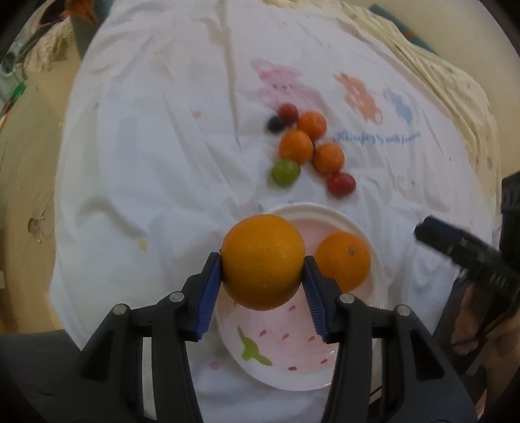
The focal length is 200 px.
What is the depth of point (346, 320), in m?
0.063
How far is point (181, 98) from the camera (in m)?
0.216
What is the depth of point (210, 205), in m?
0.192
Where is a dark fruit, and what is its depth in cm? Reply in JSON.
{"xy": [275, 124], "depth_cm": 25.1}
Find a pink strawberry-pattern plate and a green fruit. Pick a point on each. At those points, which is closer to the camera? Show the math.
Pink strawberry-pattern plate: pixel (292, 355), depth ~ 16.2 cm
Green fruit: pixel (285, 173), depth ~ 21.8 cm
Depths: 16.2 < 21.8
Answer: pink strawberry-pattern plate
